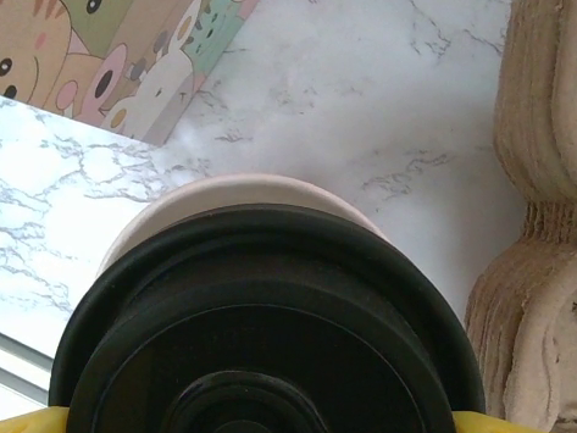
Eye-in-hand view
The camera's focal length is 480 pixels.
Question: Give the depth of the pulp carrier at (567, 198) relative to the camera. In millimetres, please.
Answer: 160 millimetres.

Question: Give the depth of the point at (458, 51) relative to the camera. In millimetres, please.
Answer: 225 millimetres.

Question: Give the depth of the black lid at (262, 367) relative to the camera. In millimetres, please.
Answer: 80 millimetres.

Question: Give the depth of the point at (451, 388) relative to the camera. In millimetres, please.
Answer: 97 millimetres.

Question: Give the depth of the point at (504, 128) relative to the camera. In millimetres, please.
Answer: 178 millimetres.

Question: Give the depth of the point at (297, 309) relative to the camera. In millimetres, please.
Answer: 78 millimetres.

